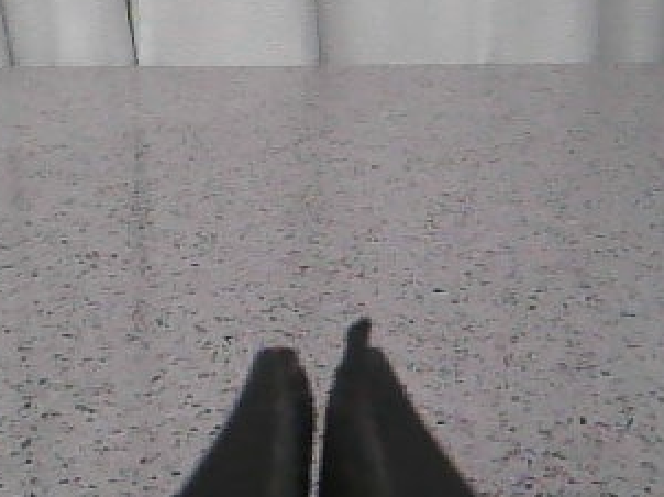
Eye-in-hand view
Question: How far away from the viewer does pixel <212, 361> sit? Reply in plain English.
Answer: Measured from the camera, pixel <212, 361> is 0.328 m away.

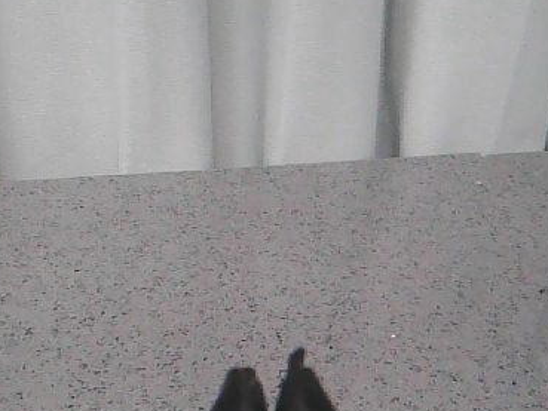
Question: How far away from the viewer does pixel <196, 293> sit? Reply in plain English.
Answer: Measured from the camera, pixel <196, 293> is 0.425 m away.

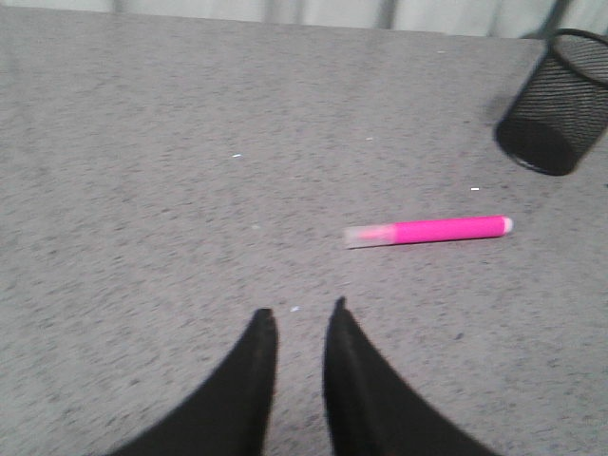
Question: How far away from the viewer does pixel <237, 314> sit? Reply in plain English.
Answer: Measured from the camera, pixel <237, 314> is 0.284 m away.

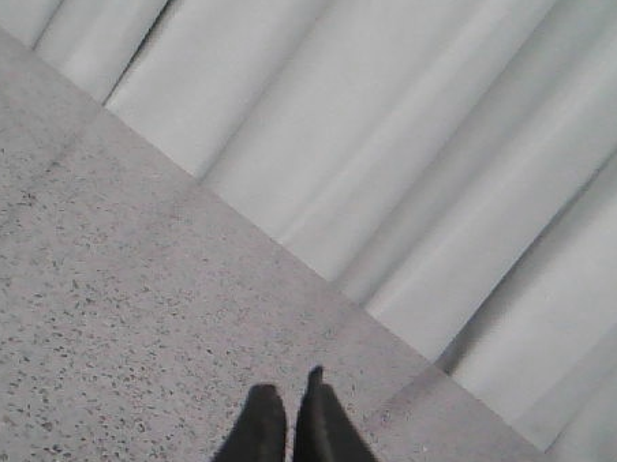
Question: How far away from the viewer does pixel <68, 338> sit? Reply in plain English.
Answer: Measured from the camera, pixel <68, 338> is 0.280 m away.

